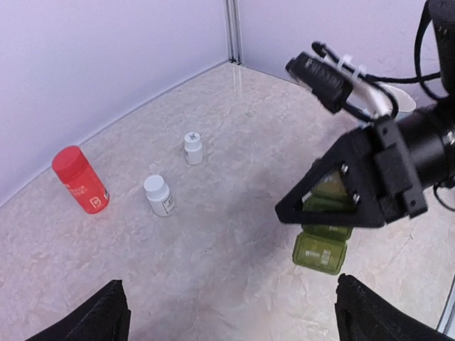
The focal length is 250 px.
Query: If someone who confuses left with right were asked to point at the object on the left here, which would they point at, the red bottle near (79, 180) or the smaller white bottle near (193, 148)?
Result: The smaller white bottle.
Query: Which way in the image should the red bottle near (79, 180) be dragged so it ends up nearer the smaller white bottle near (193, 148), right or left?
Result: Right.
Query: If I poke the containers near (321, 249) on its right side, will it slide toward the centre of the photo?
Result: Yes.
